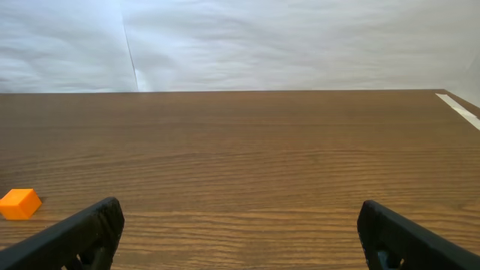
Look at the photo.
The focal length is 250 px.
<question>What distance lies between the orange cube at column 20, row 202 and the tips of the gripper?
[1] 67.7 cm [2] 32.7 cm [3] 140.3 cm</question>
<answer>2</answer>
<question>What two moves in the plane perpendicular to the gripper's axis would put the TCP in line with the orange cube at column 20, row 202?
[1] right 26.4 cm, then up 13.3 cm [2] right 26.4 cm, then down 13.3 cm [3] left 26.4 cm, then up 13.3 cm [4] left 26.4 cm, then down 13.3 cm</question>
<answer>4</answer>
